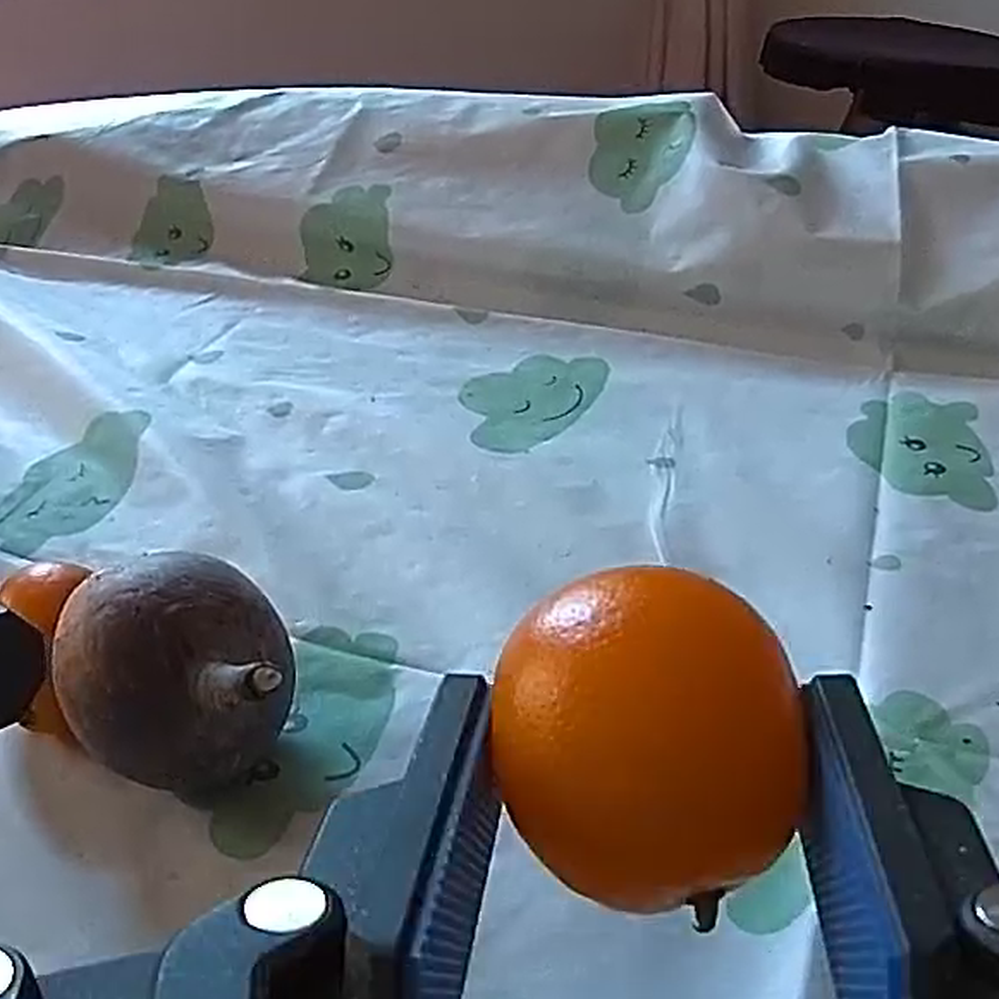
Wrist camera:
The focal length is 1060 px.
(1) I'm wondering whether the orange near column 649, row 733 is less wide than 0.7 inches.
Solution: No.
(2) How much distance lies between the brownish-purple round fruit near column 172, row 662 and the orange near column 649, row 733, point to point? Use inches. A rough figure will do. Say it as you would aloud.
Solution: Four inches.
(3) What's the z-distance of the orange near column 649, row 733 from the camera? Use inches. A rough figure will do. Say it as you would aloud.
Solution: Four inches.
